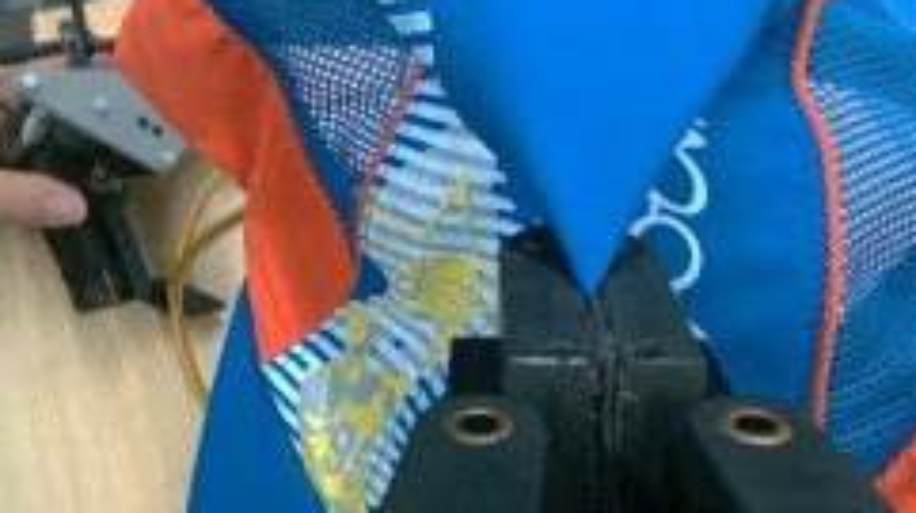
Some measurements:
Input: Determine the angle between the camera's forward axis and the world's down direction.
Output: 26°
